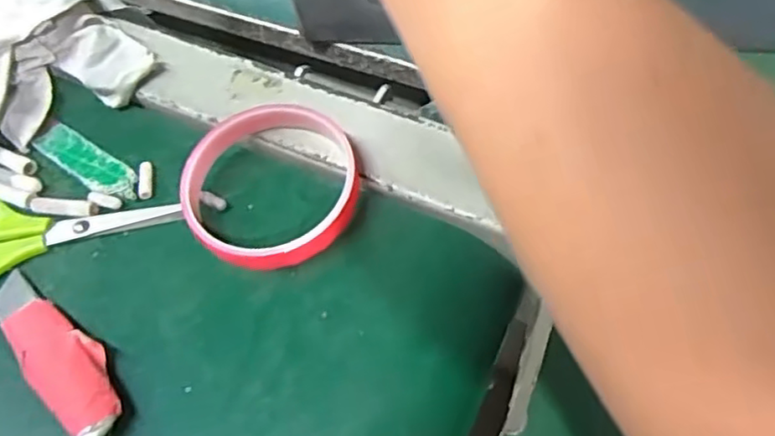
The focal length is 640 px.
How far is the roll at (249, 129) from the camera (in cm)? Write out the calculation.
Endpoints: (179, 187), (361, 187)
Physical span ≈ 9.0 cm
Span in pixels = 361 - 179 = 182 px
Distance = focal length * physical span / span in pixels = 640 * 9.0 / 182 = 31.6 cm
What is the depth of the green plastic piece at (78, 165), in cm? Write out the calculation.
Endpoints: (40, 134), (136, 198)
Physical span ≈ 6.2 cm
Span in pixels = sqrt((136 - 40)^2 + (198 - 134)^2) = 115 px
Distance = focal length * physical span / span in pixels = 640 * 6.2 / 115 = 34.5 cm
